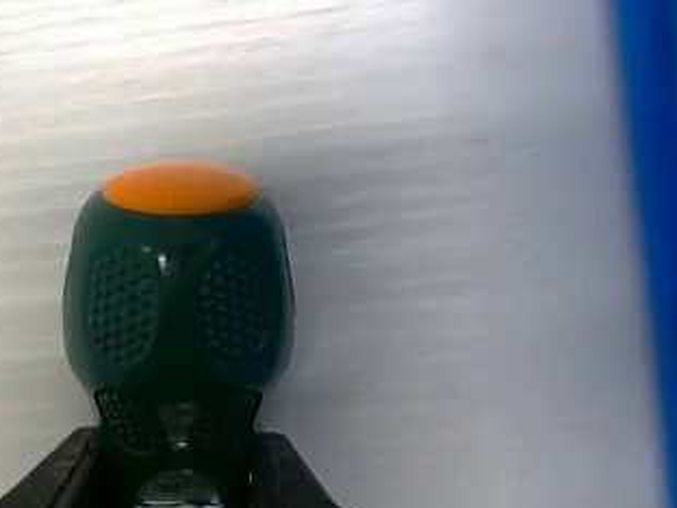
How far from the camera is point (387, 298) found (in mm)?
148

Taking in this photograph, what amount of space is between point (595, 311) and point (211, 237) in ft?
0.236

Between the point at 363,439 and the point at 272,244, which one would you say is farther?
the point at 363,439

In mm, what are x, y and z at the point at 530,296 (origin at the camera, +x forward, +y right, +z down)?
(152, 32, 8)

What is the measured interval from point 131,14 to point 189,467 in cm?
7.0

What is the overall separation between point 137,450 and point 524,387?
0.231 feet

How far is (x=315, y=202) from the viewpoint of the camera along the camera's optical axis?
0.143 meters

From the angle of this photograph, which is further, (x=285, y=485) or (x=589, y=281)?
(x=589, y=281)

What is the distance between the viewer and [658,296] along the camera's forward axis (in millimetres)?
151

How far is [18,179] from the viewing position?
0.445 feet

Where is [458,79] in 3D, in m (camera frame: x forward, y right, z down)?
(0.142, 0.018, -0.027)

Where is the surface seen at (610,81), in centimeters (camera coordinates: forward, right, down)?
(14.6, 4.2, -2.7)

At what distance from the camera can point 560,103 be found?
0.477 feet

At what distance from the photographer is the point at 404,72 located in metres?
0.141

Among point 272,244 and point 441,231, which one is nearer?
point 272,244

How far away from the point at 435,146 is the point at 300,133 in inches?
0.86

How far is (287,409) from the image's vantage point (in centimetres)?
15.0

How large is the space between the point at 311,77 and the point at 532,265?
1.93 inches

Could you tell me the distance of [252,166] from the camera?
14.1 cm

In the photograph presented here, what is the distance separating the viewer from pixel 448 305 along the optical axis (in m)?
0.150
